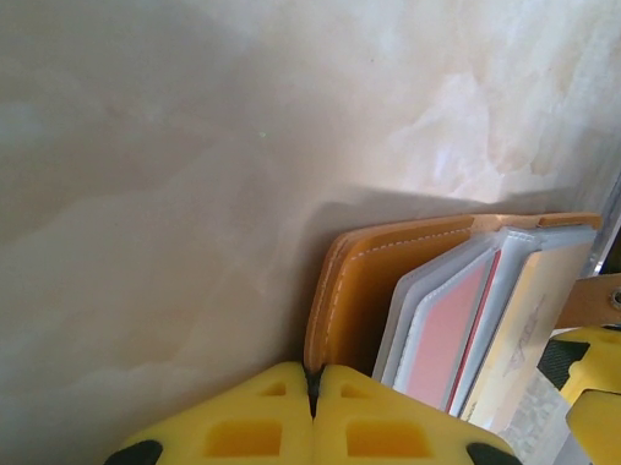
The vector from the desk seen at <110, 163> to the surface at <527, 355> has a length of 17.3 cm.
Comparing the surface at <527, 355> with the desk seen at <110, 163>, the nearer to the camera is the desk seen at <110, 163>.
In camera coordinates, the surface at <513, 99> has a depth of 11.9 cm.
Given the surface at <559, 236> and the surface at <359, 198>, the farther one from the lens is the surface at <559, 236>.
